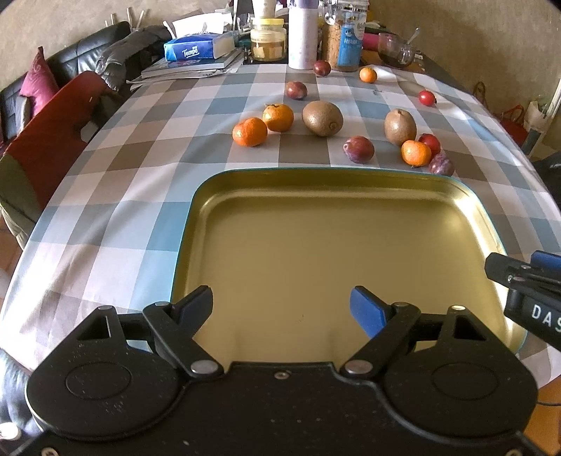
Prompt: I want to know how far the surface at (404, 379) is from the camera. I need it in centimetres.
Response: roughly 5.1 centimetres

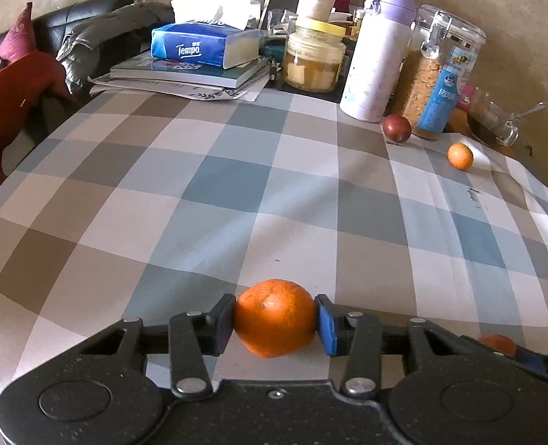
Prompt: I want to know how far the surface at (136, 29) is from the camera. I need it in centimetres.
Response: roughly 56.4 centimetres

